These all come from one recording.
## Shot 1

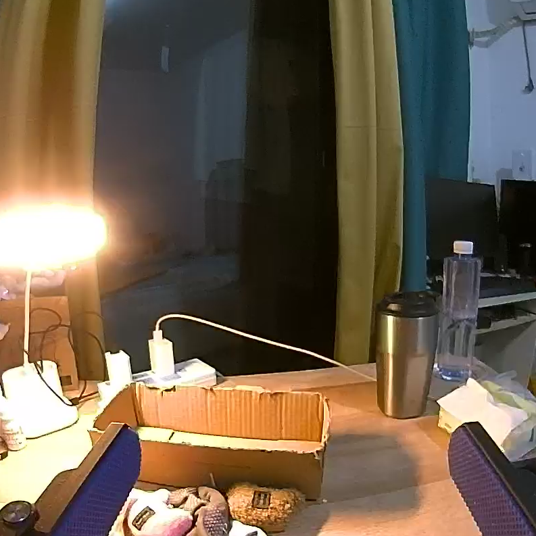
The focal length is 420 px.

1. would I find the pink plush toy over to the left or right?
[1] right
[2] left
2
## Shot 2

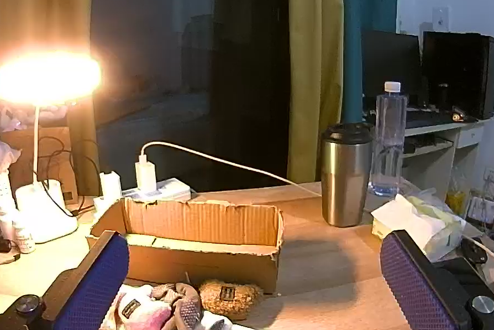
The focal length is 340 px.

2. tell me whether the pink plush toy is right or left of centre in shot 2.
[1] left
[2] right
1
